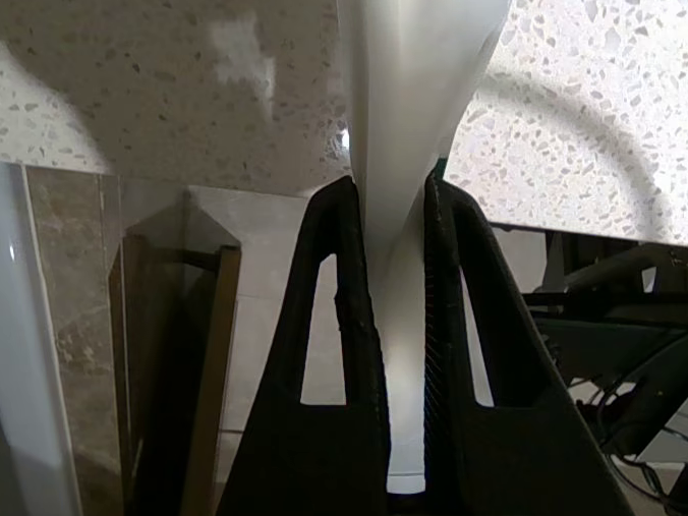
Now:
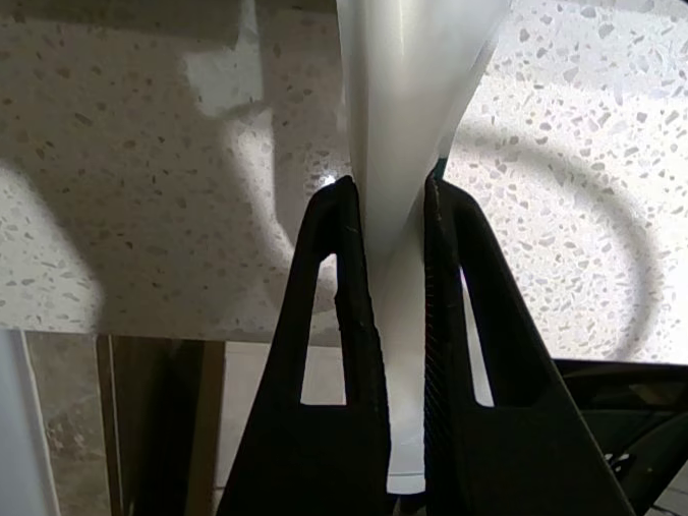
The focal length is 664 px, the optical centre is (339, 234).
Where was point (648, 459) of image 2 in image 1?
[659, 381]
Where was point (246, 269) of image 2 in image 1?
[257, 104]
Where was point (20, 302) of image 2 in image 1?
[24, 131]
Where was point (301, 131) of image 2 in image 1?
out of view
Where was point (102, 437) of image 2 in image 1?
[111, 351]
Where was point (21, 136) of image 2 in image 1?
out of view
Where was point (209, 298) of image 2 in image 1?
[217, 138]
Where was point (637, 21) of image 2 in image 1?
out of view
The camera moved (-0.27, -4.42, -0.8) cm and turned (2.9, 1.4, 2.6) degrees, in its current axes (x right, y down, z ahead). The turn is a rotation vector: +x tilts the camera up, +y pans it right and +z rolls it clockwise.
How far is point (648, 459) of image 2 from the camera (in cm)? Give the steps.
Match in image 1: (659, 381)
Lens distortion: small
With the camera's turn undone = (659, 381) rotated by (-2.9, -1.4, -2.6) degrees = (650, 400)
Parallax in y = 400 − 459 = -59 px
Pixels from centre = 400 − 234 = 166 px
Depth = (focal length × move down − pixels from centre × move ahead) / parallax = (664 × (-4.42) − 166 × (-0.8)) / (-59) = (-2934.88 − (-132.8)) / (-59) = -2802.08 / (-59) = 47.5 cm
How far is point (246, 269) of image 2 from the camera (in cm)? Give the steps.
Match in image 1: (257, 104)
Lens distortion: small
With the camera's turn undone = (257, 104) rotated by (-2.9, -1.4, -2.6) degrees = (236, 142)
Parallax in y = 142 − 269 = -127 px
Pixels from centre = 142 − 234 = -92 px
Depth = (focal length × move down − pixels from centre × move ahead) / parallax = (664 × (-4.42) − (-92) × (-0.8)) / (-127) = (-2934.88 − 73.6) / (-127) = -3008.48 / (-127) = 23.7 cm
